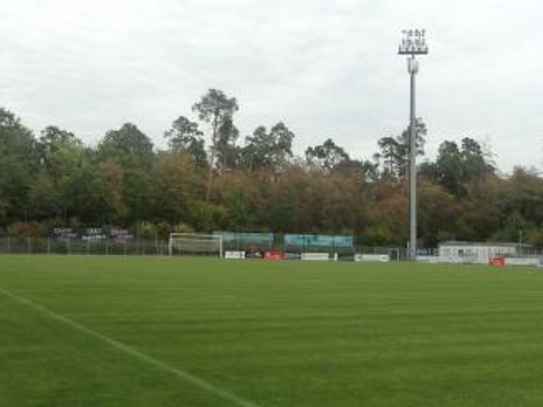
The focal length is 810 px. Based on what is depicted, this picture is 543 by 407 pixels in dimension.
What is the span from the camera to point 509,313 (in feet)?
63.6

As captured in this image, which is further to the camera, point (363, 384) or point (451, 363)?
point (451, 363)

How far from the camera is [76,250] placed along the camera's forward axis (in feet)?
256

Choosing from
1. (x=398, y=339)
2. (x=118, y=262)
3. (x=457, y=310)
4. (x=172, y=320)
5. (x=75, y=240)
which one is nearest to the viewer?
(x=398, y=339)

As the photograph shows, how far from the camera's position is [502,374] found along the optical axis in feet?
35.1

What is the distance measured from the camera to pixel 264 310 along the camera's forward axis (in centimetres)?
1931

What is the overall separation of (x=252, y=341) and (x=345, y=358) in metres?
2.23

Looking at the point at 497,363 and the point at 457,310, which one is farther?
the point at 457,310

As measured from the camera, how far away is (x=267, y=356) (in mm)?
12002

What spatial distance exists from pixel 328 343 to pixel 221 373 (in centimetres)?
345

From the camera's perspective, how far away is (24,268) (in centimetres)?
3917

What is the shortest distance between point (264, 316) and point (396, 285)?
13.8 m

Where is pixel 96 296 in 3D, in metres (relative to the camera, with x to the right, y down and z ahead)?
(-4.88, 2.61, 22.61)

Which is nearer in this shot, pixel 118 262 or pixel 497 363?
pixel 497 363

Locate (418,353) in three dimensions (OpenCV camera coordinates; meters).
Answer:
(2.24, 2.28, 12.50)

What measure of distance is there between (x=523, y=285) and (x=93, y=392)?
2599cm

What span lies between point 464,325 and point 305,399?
859 cm

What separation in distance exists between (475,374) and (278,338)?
14.1 feet

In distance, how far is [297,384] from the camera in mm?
9746

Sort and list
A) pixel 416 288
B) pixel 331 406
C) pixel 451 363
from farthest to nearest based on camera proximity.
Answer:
pixel 416 288 → pixel 451 363 → pixel 331 406

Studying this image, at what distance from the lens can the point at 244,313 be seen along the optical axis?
60.5 feet

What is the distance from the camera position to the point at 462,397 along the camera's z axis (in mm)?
9079

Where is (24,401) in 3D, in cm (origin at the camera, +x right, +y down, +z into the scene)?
(-258, 206, 847)
